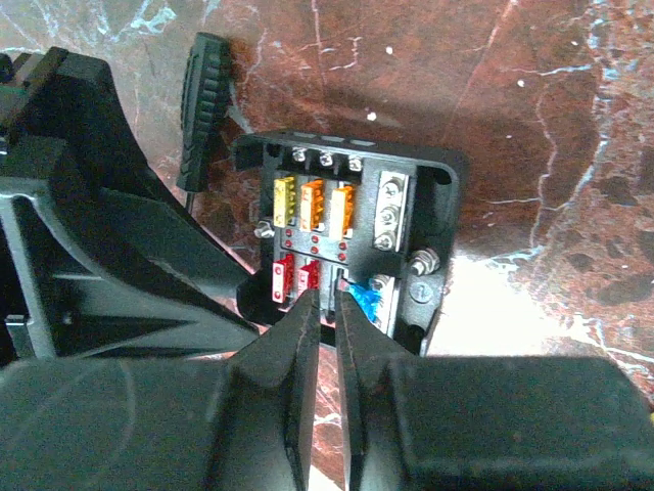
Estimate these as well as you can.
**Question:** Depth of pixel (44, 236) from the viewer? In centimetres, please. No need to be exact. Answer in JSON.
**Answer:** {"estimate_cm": 11}

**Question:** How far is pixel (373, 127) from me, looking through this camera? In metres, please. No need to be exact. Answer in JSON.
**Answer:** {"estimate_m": 0.16}

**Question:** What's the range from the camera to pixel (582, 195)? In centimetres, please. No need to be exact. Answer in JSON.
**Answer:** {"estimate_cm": 14}

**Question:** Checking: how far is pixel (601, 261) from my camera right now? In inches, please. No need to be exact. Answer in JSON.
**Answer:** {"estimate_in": 6}

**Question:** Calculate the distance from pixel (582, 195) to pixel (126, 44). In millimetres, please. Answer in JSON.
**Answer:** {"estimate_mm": 220}

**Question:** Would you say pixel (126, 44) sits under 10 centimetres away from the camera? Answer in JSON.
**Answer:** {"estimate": false}

